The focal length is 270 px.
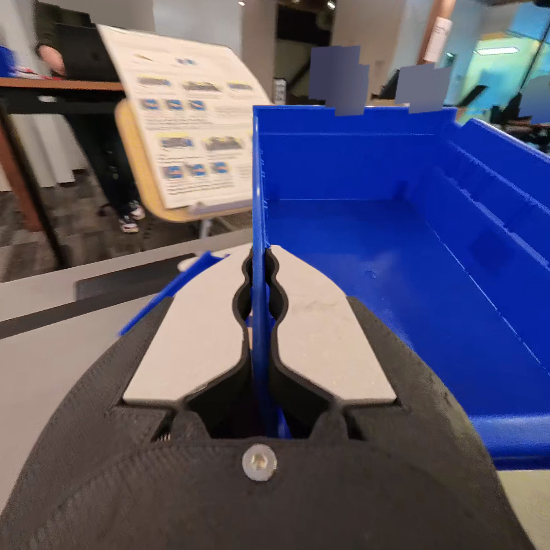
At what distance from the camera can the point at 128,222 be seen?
7.596 feet

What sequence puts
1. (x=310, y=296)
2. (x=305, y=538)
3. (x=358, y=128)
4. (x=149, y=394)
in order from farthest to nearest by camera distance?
(x=358, y=128)
(x=310, y=296)
(x=149, y=394)
(x=305, y=538)

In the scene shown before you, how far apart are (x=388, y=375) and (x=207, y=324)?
51 mm

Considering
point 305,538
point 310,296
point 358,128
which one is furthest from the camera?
point 358,128

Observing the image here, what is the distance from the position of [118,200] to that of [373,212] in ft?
8.11

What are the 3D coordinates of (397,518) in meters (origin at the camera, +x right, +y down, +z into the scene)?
(0.019, 0.038, 0.044)

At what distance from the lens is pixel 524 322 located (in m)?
0.21

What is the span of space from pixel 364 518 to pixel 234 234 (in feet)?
2.43

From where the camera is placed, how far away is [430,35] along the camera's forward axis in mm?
3652

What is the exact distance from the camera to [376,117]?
0.29 m

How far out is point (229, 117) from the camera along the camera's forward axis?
1.735 feet

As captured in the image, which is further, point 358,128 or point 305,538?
point 358,128

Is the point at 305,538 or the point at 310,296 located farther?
the point at 310,296

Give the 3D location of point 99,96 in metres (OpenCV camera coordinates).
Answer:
(-0.893, -0.901, 1.320)

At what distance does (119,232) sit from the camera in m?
2.29

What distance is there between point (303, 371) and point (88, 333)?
47.9 centimetres

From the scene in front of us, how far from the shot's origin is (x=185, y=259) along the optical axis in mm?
627

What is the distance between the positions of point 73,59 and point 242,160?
56.58 inches

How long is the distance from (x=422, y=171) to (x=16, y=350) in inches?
23.91

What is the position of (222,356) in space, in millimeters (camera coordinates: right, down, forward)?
(-14, 22, 72)

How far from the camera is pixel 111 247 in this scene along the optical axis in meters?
2.08

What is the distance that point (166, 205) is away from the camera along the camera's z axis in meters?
0.43
